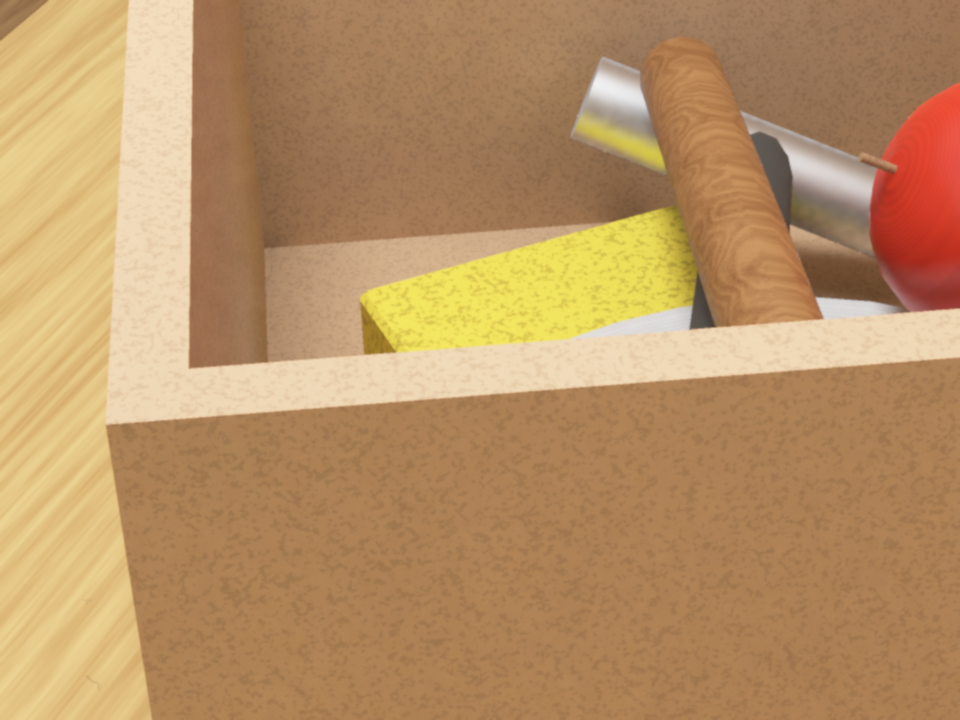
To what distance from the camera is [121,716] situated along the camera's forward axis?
2.089 feet

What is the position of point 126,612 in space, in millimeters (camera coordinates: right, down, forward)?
(-96, 69, 669)

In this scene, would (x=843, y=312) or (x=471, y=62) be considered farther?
(x=471, y=62)

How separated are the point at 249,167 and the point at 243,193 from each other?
6.1 centimetres

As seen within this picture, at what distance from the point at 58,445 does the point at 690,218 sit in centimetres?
21.4

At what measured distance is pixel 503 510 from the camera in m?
0.396

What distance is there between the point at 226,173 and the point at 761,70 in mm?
258

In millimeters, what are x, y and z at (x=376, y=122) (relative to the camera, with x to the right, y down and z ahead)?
(-33, -75, 778)

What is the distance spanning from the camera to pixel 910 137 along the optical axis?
2.074 ft

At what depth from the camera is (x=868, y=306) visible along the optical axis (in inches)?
26.64

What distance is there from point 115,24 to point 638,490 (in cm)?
58.0

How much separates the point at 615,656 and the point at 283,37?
0.380 m

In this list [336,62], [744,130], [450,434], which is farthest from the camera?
[336,62]

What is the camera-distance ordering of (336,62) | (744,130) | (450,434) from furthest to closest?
(336,62)
(744,130)
(450,434)

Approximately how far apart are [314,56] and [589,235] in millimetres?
103

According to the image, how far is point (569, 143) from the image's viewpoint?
2.587ft

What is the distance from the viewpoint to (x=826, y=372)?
385mm

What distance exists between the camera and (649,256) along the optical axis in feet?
2.424

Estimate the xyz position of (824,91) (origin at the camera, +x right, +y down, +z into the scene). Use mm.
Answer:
(110, -86, 785)

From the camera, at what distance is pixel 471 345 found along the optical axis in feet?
2.315

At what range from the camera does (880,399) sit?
389 millimetres

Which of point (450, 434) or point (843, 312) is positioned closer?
point (450, 434)
